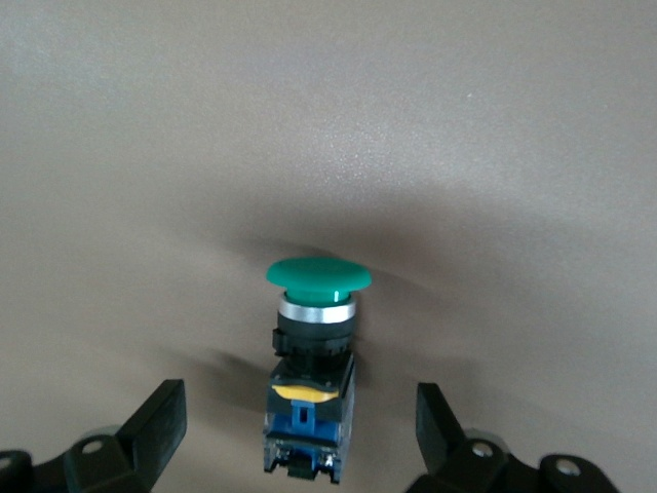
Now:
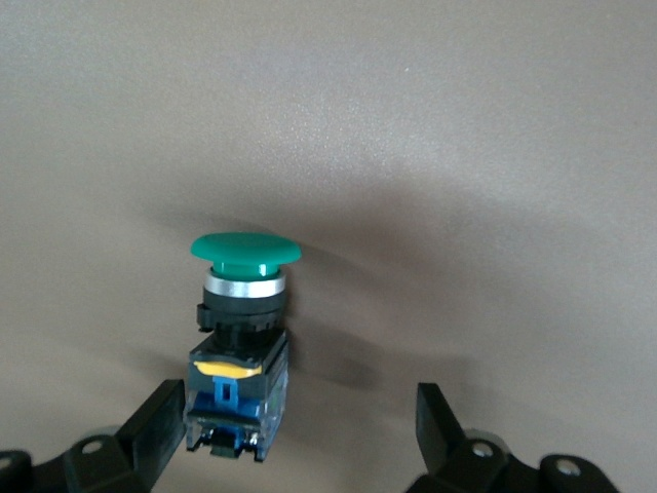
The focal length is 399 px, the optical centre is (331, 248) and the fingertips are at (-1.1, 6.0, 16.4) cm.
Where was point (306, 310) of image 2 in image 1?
[370, 331]
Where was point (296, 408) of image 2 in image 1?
[361, 426]
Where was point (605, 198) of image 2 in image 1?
out of view
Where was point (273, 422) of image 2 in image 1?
[345, 443]
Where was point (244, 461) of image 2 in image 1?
[320, 482]
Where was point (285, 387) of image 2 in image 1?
[352, 407]
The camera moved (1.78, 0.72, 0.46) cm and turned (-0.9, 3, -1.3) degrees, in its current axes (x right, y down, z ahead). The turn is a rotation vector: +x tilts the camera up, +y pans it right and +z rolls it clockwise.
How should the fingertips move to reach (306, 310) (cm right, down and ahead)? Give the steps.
In image 1: (370, 331)
Lens distortion: small
Corrected for the turn = (370, 331) rotated by (0.9, -3, 1.3) degrees = (347, 325)
Shift in x = 347 - 306 = 41 px
Pixels from centre = 347 - 331 = 16 px
Depth = (focal length * move right - pixels from centre * move ahead) / shift = (399 * 1.78 - 16 * 0.46) / 41 = (710.22 - 7.36) / 41 = 702.86 / 41 = 17.1 cm
Right of the camera = (x - centre x) * depth / focal length = (306 - 331) * 17.1 / 399 = -1.1 cm
Down from the camera = (y - centre y) * depth / focal length = (310 - 248) * 17.1 / 399 = 2.7 cm
From the fingertips = (right, down, depth) - fingertips = (-1.1, 2.7, 17.1) - (-1.1, 6.0, 16.4) = (0.0, -3.3, 0.7) cm
Between the fingers? no
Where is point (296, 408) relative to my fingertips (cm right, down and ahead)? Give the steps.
In image 1: (361, 426)
Lens distortion: small
Corrected for the turn = (361, 426) rotated by (0.9, -3, 1.3) degrees = (336, 419)
Shift in x = 336 - 296 = 40 px
Pixels from centre = 336 - 331 = 5 px
Depth = (focal length * move right - pixels from centre * move ahead) / shift = (399 * 1.78 - 5 * 0.46) / 40 = (710.22 - 2.3) / 40 = 707.92 / 40 = 17.7 cm
Right of the camera = (x - centre x) * depth / focal length = (296 - 331) * 17.7 / 399 = -1.6 cm
Down from the camera = (y - centre y) * depth / focal length = (408 - 248) * 17.7 / 399 = 7.1 cm
From the fingertips = (right, down, depth) - fingertips = (-1.6, 7.1, 17.7) - (-1.1, 6.0, 16.4) = (-0.5, 1.1, 1.3) cm
Between the fingers? maybe
